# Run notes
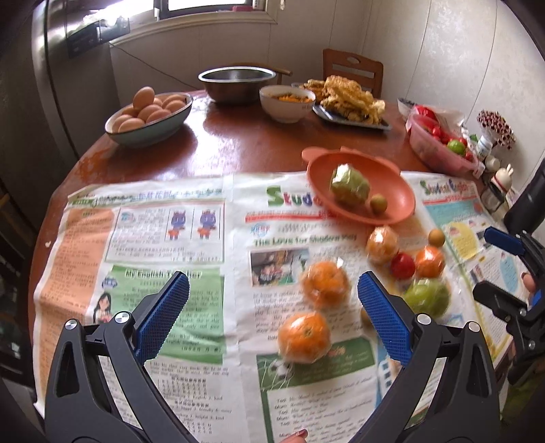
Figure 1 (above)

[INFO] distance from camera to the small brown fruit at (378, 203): 23.7 centimetres
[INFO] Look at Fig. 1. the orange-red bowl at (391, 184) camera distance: 27.4 centimetres
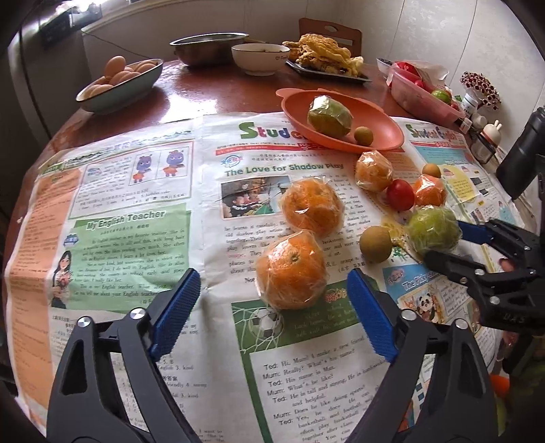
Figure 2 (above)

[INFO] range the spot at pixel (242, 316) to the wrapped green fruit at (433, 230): 15.1 centimetres
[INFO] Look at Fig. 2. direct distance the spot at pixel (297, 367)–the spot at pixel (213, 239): 10.1 centimetres
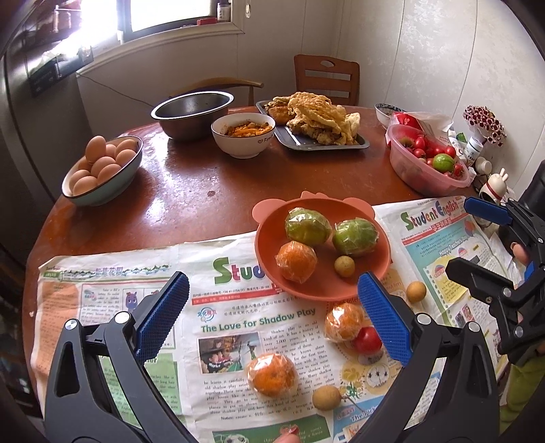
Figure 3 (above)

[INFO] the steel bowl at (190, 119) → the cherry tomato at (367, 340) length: 42.6 centimetres
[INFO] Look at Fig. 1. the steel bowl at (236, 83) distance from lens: 37.0 centimetres
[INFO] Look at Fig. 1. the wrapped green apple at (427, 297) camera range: 14.5 centimetres
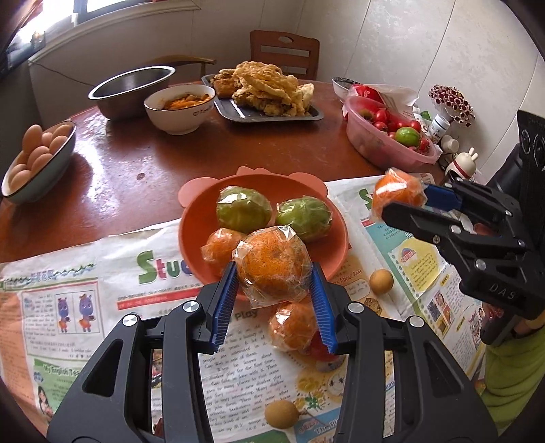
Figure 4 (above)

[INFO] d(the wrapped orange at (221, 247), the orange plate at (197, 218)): 5.3 centimetres
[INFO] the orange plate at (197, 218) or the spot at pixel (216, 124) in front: The orange plate at (197, 218)
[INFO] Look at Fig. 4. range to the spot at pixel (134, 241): 17.1 centimetres
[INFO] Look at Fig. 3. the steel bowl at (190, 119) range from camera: 34.2 centimetres
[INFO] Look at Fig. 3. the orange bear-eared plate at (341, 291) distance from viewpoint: 20.4 centimetres
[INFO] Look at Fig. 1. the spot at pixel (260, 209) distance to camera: 23.6 centimetres
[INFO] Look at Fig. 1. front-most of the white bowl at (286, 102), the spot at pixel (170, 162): The spot at pixel (170, 162)
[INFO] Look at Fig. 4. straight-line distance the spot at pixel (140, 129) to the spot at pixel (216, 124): 13.9 centimetres
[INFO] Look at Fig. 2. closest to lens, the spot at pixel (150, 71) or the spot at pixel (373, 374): The spot at pixel (373, 374)
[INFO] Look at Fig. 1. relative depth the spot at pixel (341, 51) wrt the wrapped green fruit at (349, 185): 61.3 centimetres
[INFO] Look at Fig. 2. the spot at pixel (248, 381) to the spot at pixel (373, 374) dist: 8.1 centimetres
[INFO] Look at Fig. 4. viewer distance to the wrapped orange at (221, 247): 14.9 centimetres
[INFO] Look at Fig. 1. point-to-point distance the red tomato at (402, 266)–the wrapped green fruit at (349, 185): 10.7 centimetres
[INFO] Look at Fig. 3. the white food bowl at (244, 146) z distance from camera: 32.2 centimetres
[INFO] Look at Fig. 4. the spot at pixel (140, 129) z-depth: 28.9 centimetres
